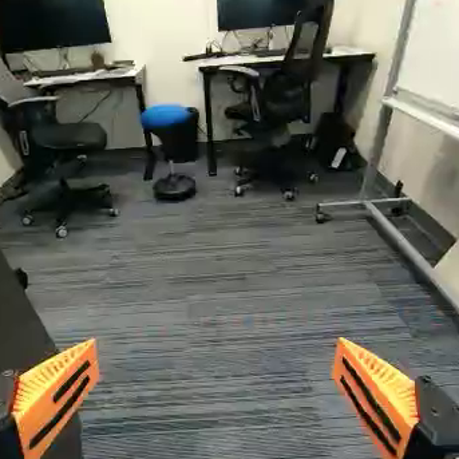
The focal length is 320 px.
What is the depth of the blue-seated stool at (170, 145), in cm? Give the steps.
Real size ≈ 60.4 cm
Edge pixels: (170, 105), (170, 201)
Size in pixels = 201 - 105 = 96 px
Depth = focal length · real size / size in pixels = 320 · 60.4 / 96 = 201.3 cm
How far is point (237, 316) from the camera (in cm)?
138.7
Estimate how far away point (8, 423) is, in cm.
11.5
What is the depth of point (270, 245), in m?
1.786
